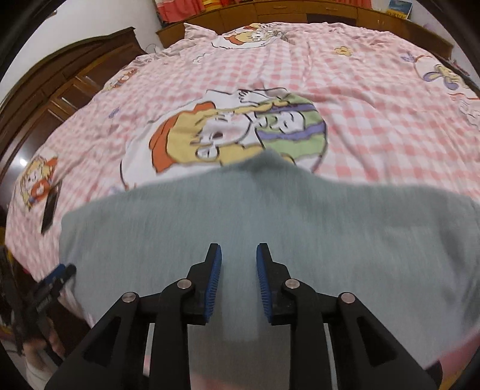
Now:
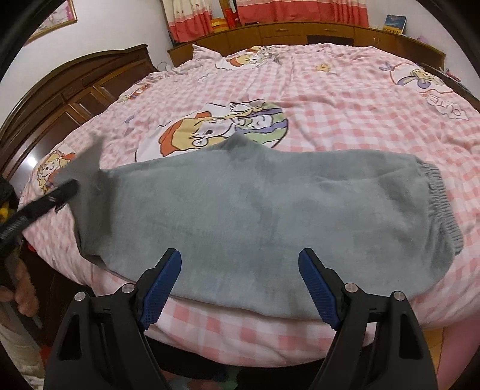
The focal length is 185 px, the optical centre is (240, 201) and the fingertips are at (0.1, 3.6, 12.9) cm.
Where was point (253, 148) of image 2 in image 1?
[291, 174]
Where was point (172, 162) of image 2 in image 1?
[176, 191]
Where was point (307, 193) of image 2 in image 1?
[370, 253]
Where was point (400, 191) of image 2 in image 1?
[457, 248]
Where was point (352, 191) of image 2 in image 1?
[415, 248]
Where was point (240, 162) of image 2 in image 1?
[274, 197]
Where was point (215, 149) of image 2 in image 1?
[233, 170]
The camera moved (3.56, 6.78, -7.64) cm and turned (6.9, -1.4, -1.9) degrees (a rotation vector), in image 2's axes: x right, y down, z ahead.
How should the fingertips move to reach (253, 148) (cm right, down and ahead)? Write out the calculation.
Match in image 1: (291, 174)
Lens distortion: small
Corrected for the turn = (291, 174) rotated by (-6.9, 1.4, 1.9) degrees = (296, 198)
Parallax in y = 198 - 148 = 50 px
Pixels from centre = 198 - 201 = -3 px
Depth = (focal length * move down - pixels from centre * move ahead) / parallax = (185 * 6.78 - (-3) * (-7.64)) / 50 = (1254.3 - 22.92) / 50 = 1231.38 / 50 = 24.6 cm
Right of the camera ~ 1.7 cm
Down from the camera ~ -7.3 cm
Offset = (right, down, depth) - fingertips = (1.7, -7.3, 24.6) - (0.1, 3.6, 12.9) = (1.6, -10.9, 11.7) cm
Between the fingers? no
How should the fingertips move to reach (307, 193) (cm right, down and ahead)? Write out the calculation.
Match in image 1: (370, 253)
Lens distortion: too large to triangulate
Estimated depth ~ 18.6 cm
Right of the camera ~ 7.0 cm
Down from the camera ~ -0.8 cm
Offset = (right, down, depth) - fingertips = (7.0, -0.8, 18.6) - (0.1, 3.6, 12.9) = (6.9, -4.4, 5.7) cm
Between the fingers? no
